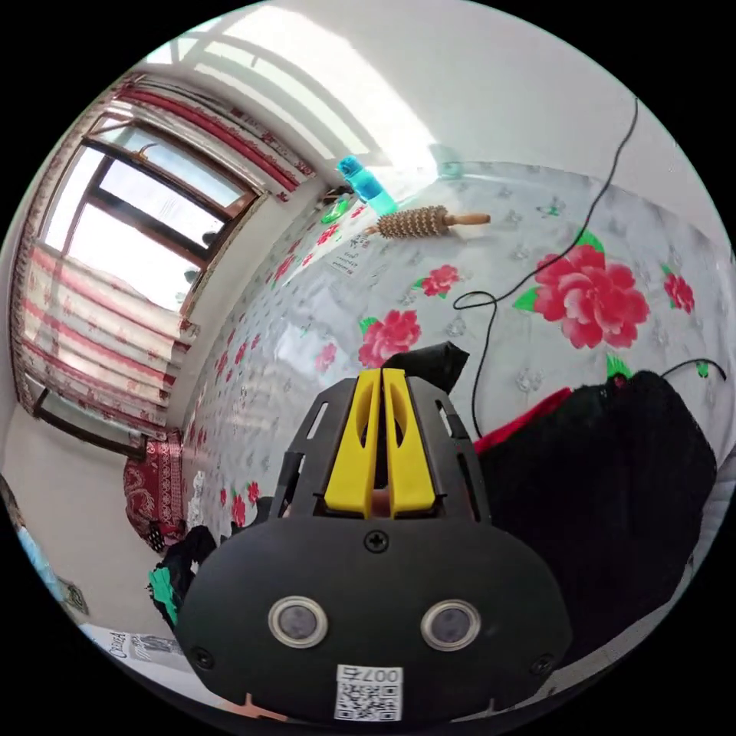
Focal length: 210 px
What's the distance from my viewpoint to point (542, 333)?
=> The camera is 268 millimetres from point (542, 333).
What distance separates point (277, 267) from point (366, 304)?
=> ~1125 millimetres
Estimate the distance between the camera and point (366, 304).
=> I'd estimate 552 millimetres.
Depth estimate for point (204, 428), please.
=> 1250 millimetres.
Which is nearest the camera out of point (277, 389) and point (284, 252)?
=> It looks like point (277, 389) is nearer.
